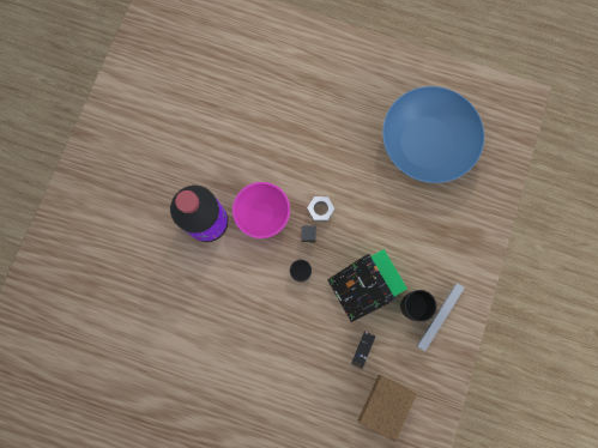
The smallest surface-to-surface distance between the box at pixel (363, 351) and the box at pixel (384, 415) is 2.7 cm.
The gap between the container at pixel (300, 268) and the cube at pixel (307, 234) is 3.1 cm.
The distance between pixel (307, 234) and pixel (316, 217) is 3.2 cm.
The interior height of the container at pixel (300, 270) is 1.9 cm.
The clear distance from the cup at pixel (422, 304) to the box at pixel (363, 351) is 5.6 cm.
